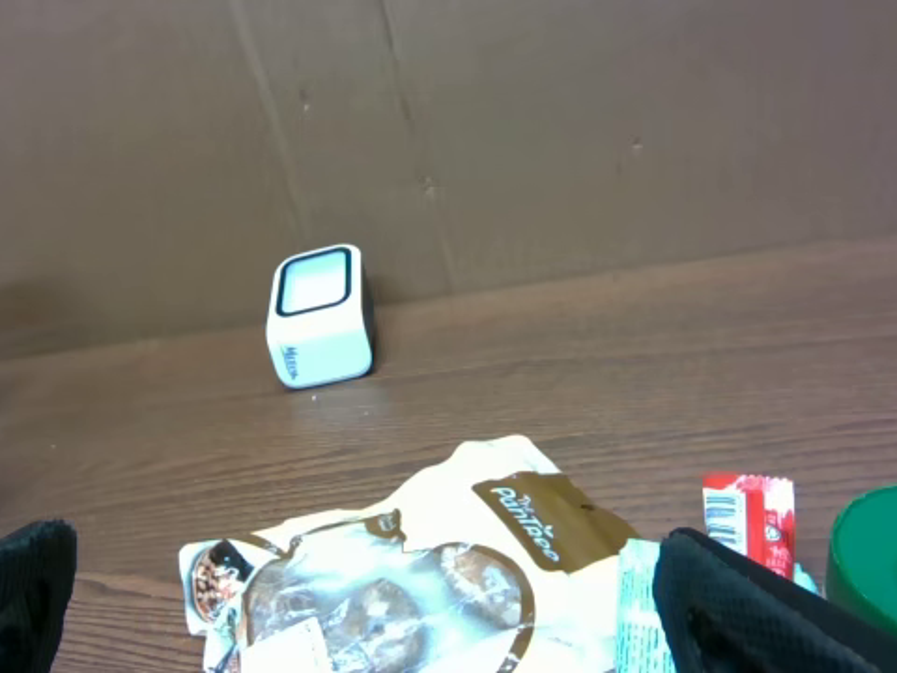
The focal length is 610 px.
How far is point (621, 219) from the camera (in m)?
0.563
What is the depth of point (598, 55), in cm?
50.4
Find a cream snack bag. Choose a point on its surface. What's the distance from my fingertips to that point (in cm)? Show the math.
Where the fingertips would meet: at (367, 556), depth ≈ 9.5 cm
Cream snack bag: at (455, 578), depth ≈ 28.8 cm
Forward = object depth - fingertip depth = 28.8 - 9.5 = 19.3 cm
Right of the fingertips ≈ 4.1 cm
Down from the fingertips ≈ 8.2 cm
Total distance = √(forward² + right² + down²) = √(19.3² + 4.1² + 8.2²) = 21.4 cm
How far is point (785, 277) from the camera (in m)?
0.484
